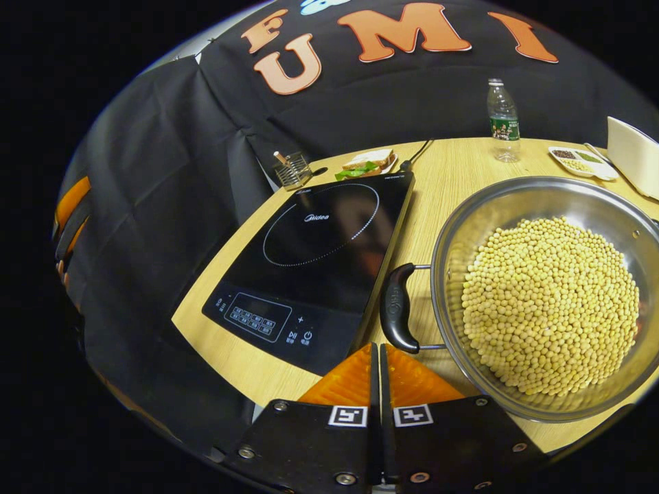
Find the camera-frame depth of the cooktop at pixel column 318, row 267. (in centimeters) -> 24.7 cm
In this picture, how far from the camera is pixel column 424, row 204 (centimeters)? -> 33.5 cm
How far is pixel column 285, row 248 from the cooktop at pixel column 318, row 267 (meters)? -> 0.078 m
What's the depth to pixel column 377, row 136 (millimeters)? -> 678 mm
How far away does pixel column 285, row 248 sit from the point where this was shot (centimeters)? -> 30.4 cm
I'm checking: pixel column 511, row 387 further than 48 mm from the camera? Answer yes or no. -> yes
